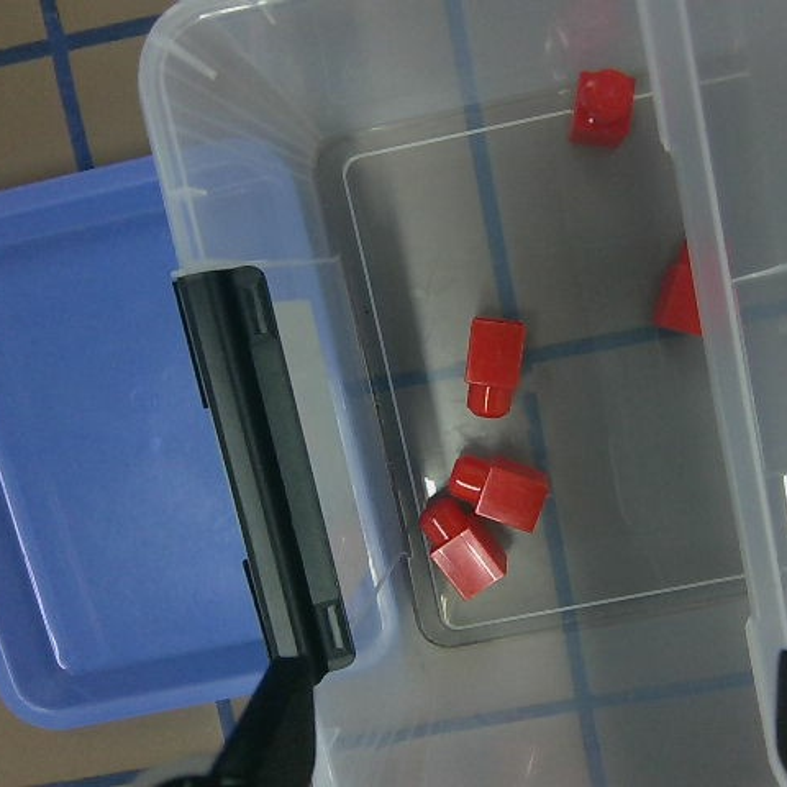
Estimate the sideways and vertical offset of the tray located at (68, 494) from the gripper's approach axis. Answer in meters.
Left by 0.280 meters, down by 0.042 meters.
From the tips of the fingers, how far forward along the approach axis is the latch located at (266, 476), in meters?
0.147 meters.
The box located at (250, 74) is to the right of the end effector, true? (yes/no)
No.
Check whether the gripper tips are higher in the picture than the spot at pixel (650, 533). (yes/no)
No.
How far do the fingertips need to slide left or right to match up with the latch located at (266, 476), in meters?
Left by 0.100 meters.
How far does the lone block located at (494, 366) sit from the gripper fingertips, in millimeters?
280 millimeters.
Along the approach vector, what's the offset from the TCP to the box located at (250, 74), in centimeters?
19.1 centimeters.
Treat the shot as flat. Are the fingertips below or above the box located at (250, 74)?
Below.
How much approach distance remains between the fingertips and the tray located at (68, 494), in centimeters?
32.2 centimeters.
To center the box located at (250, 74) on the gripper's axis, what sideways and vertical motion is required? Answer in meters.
Left by 0.115 meters, up by 0.177 meters.
